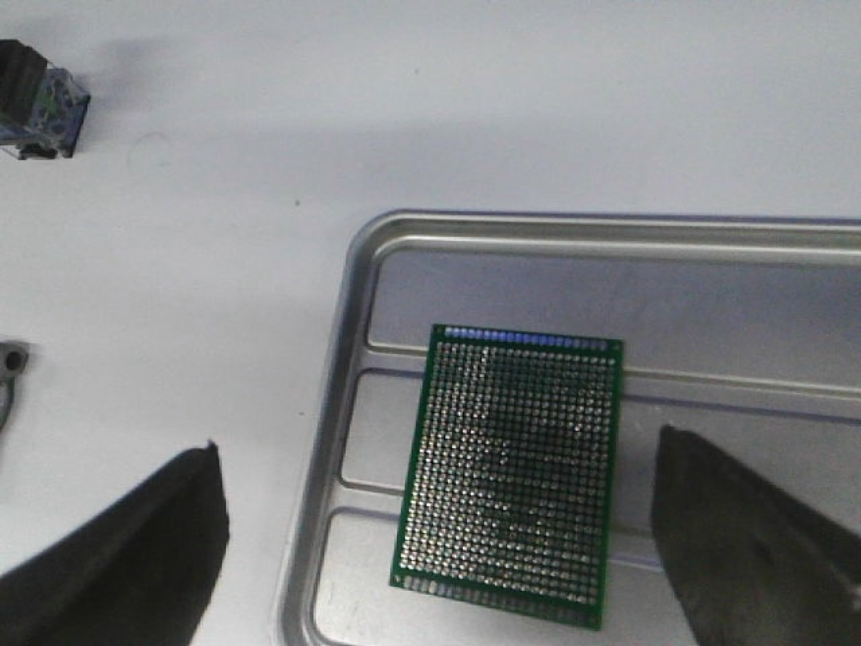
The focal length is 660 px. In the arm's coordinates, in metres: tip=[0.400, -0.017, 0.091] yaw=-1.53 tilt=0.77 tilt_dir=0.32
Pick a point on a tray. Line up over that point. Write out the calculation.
Tray: pixel (733, 312)
Where the gripper would land: (509, 515)
Offset right in the picture ≈ 0.068 m
Offset up in the picture ≈ 0.051 m
Picture right, in the arm's axes = (cos(yaw), sin(yaw)) = (cos(-1.53), sin(-1.53)) = (0.041, -0.999)
Picture up, in the arm's axes = (-sin(yaw), cos(yaw)) = (0.999, 0.041)
Move = offset right * picture right + offset up * picture up = 0.068 * (0.041, -0.999) + 0.051 * (0.999, 0.041) = (0.054, -0.066) m
New position = tip + move = (0.400, -0.017) + (0.054, -0.066) = (0.454, -0.083) m
Distance to move = sqrt(0.054^2 + (-0.066)^2) = 0.085 m
Lined up already (within 0.02 m)? 0.085 >= 0.02, so no
